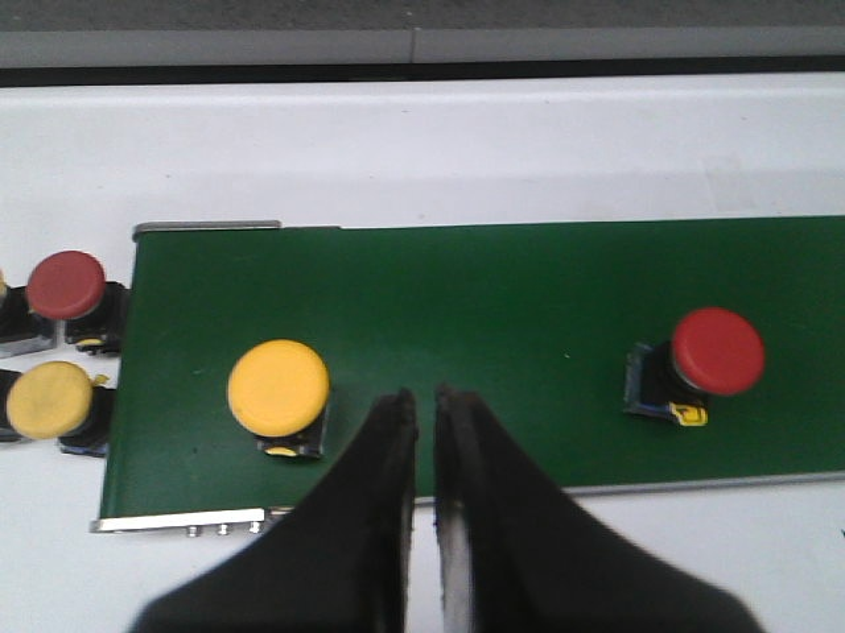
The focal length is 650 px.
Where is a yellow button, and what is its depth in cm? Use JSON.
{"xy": [280, 379], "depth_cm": 28.6}
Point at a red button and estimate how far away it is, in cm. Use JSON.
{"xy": [717, 348], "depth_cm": 29.5}
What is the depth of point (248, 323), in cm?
33.7
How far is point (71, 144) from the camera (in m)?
0.446
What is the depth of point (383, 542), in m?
0.074
